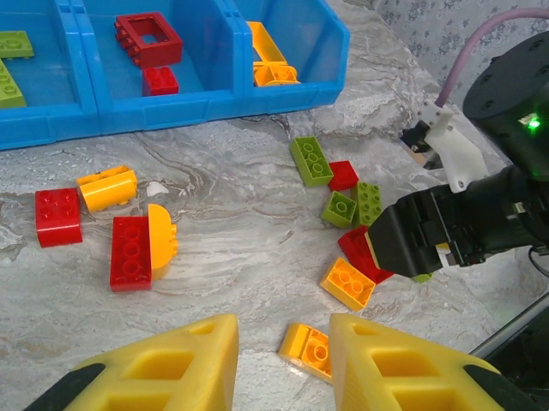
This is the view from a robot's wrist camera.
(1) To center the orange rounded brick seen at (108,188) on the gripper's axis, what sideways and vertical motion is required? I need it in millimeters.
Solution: left: 157 mm, down: 45 mm
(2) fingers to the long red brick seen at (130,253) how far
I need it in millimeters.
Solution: approximately 236 mm
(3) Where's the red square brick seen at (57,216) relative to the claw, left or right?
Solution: left
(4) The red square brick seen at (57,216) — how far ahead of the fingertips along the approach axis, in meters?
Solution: approximately 0.184 m
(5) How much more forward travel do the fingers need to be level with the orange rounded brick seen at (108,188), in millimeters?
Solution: approximately 209 mm
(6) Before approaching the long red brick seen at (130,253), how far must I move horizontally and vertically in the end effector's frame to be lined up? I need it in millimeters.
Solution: left: 131 mm, down: 90 mm
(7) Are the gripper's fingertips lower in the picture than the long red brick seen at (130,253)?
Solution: yes
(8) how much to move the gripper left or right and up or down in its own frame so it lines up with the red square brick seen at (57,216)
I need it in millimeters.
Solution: left: 193 mm, down: 60 mm
